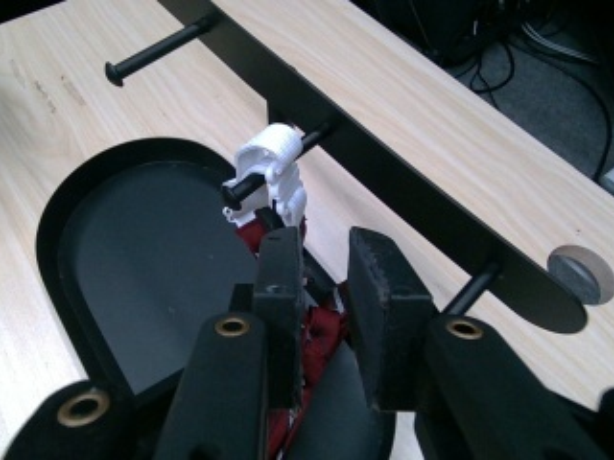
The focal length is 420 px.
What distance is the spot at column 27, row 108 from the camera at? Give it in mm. approximately 377 millimetres
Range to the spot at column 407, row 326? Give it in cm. approximately 7.3 centimetres
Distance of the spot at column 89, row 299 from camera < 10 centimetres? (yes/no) no
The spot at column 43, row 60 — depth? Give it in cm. approximately 41.1 centimetres
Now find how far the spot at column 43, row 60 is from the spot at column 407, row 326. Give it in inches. approximately 19.1 inches
